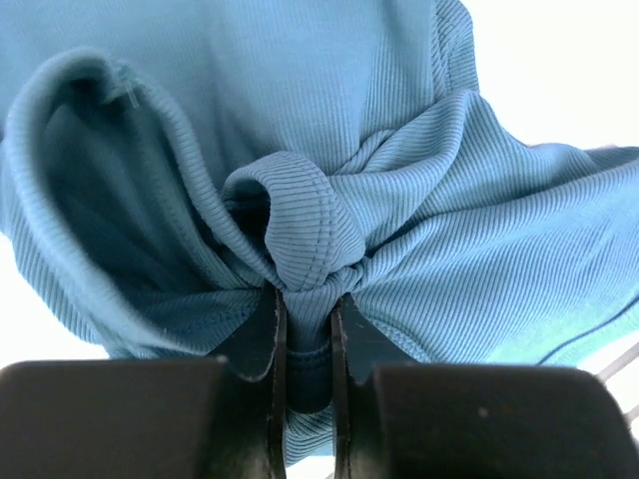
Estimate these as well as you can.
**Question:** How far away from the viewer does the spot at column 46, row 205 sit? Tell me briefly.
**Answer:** Looking through the camera, the spot at column 46, row 205 is about 4.0 in away.

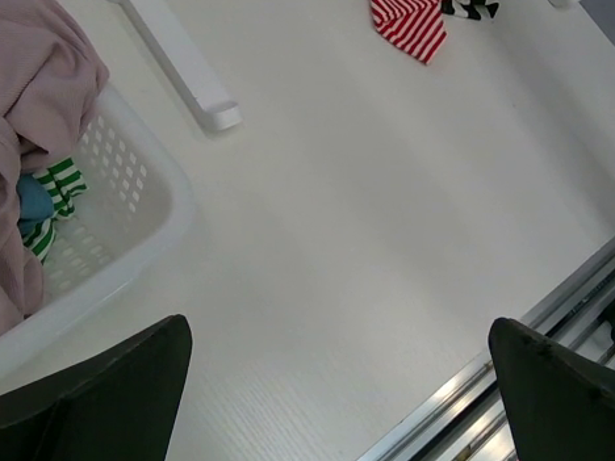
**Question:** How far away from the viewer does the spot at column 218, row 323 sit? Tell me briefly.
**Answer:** Looking through the camera, the spot at column 218, row 323 is about 15.4 in away.

